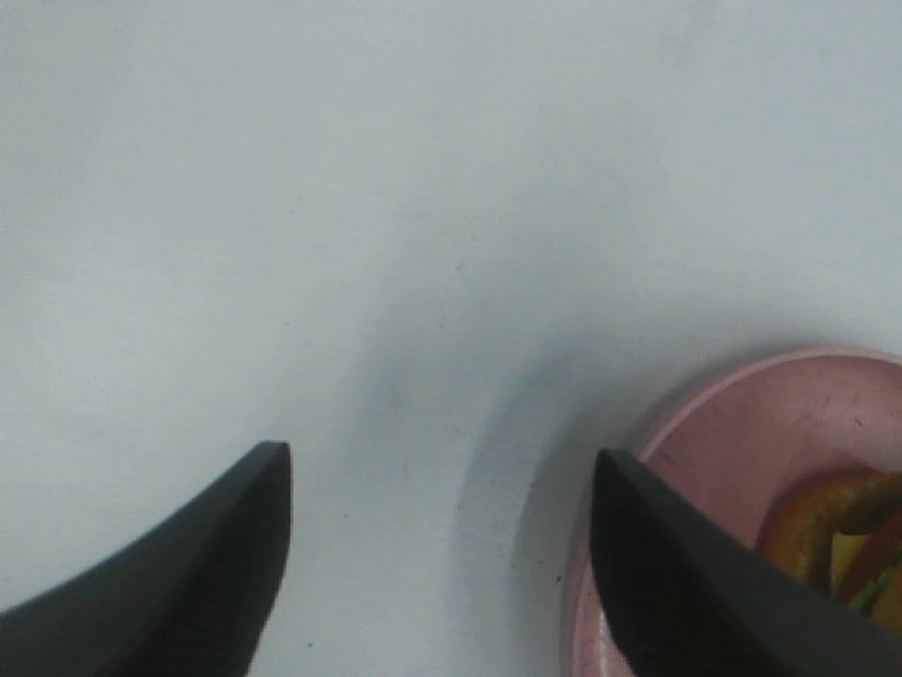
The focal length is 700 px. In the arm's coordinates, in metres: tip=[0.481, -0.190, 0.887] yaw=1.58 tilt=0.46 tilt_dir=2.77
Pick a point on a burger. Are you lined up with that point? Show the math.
Burger: pixel (835, 526)
Spot straight below the gripper: (375, 426)
Gap right in the image ≈ 0.163 m
Gap up in the image ≈ -0.035 m
Image right, in the arm's axes = (cos(yaw), sin(yaw)) = (cos(1.58), sin(1.58)) = (-0.009, 1.000)
Image up, in the arm's axes = (-sin(yaw), cos(yaw)) = (-1.000, -0.009)
Move = gap right × image right + gap up × image up = 0.163 × (-0.009, 1.000) + (-0.035) × (-1.000, -0.009) = (0.034, 0.163) m
New position = tip + move = (0.481, -0.190) + (0.034, 0.163) = (0.515, -0.027) m
Length of the move = √(0.034² + 0.163²) = 0.167 m
Lined up (within 0.02 m)? 0.167 ≥ 0.02, so no
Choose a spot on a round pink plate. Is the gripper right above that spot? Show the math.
Round pink plate: pixel (719, 467)
Spot straight below the gripper: (375, 426)
Gap right in the image ≈ 0.126 m
Gap up in the image ≈ -0.016 m
Image right, in the arm's axes = (cos(yaw), sin(yaw)) = (cos(1.58), sin(1.58)) = (-0.009, 1.000)
Image up, in the arm's axes = (-sin(yaw), cos(yaw)) = (-1.000, -0.009)
Move = gap right × image right + gap up × image up = 0.126 × (-0.009, 1.000) + (-0.016) × (-1.000, -0.009) = (0.015, 0.126) m
New position = tip + move = (0.481, -0.190) + (0.015, 0.126) = (0.496, -0.064) m
Length of the move = √(0.015² + 0.126²) = 0.127 m
Lined up (within 0.02 m)? 0.127 ≥ 0.02, so no
